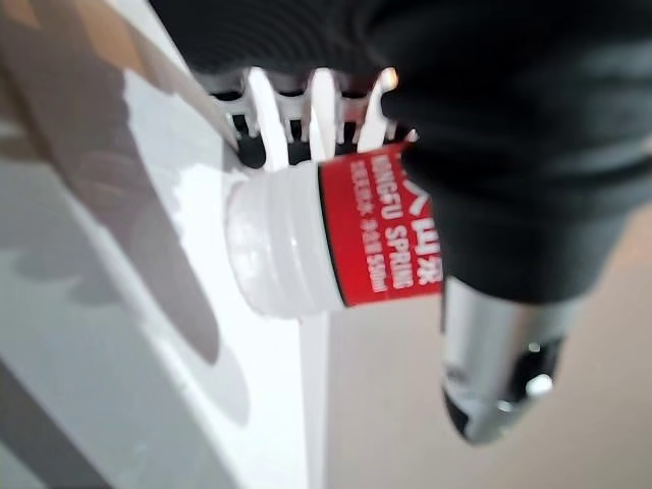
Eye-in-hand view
Who is nearer to the camera, the point at (161,314) or the point at (406,170)?
point at (406,170)
If I'm looking through this camera, how far away is the point at (429,225) (millimeters)?
121
Can you tell how far the point at (322,30) is from the camera (millimeters)?
61
How far are the point at (429,225) and the point at (380,175) from each other (millimeters)?
27
Which lies at a shorter distance from the camera: the point at (125,100) or the point at (356,192)?
point at (125,100)
Let me know the depth of the point at (380,175). (in millimeters)
125
